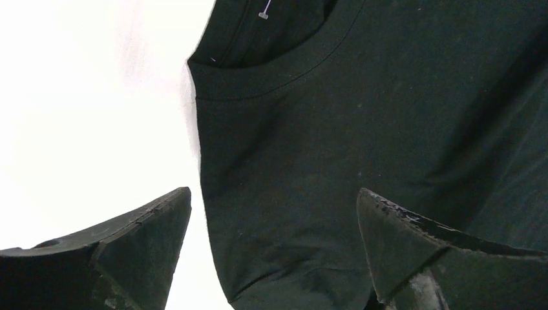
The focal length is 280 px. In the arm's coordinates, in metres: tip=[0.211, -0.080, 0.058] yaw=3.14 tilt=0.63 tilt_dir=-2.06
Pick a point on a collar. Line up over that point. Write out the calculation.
Collar: at (271, 90)
Spot straight below the gripper: (248, 162)
Offset right in the picture ≈ 0.017 m
Offset up in the picture ≈ 0.050 m
Picture right, in the arm's axes = (cos(yaw), sin(yaw)) = (cos(3.14), sin(3.14)) = (-1.000, 0.002)
Picture up, in the arm's axes = (-sin(yaw), cos(yaw)) = (-0.002, -1.000)
Move = offset right × picture right + offset up × picture up = 0.017 × (-1.000, 0.002) + 0.050 × (-0.002, -1.000) = (-0.017, -0.050) m
Target = tip + move = (0.211, -0.080) + (-0.017, -0.050) = (0.194, -0.130) m
Distance to move = √((-0.017)² + (-0.050)²) = 0.053 m
Lined up to begin with (within 0.02 m)? 0.053 ≥ 0.02, so no
